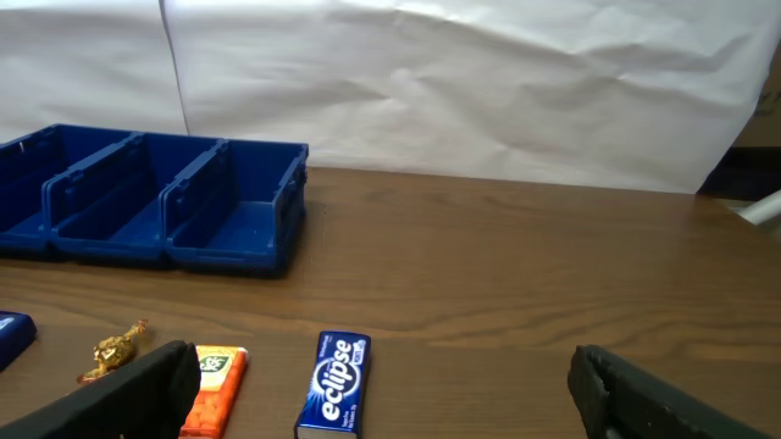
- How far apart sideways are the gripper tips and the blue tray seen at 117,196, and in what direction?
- Left by 28.7 centimeters.
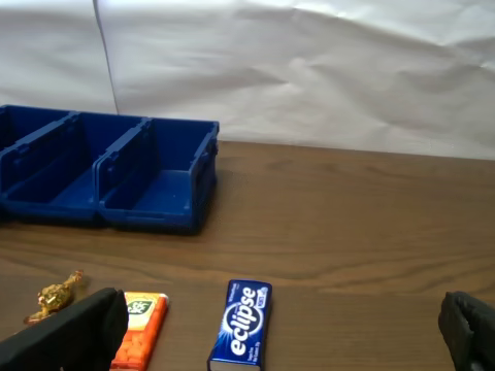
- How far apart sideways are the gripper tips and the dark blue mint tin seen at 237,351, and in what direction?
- Left by 3.6 centimeters.
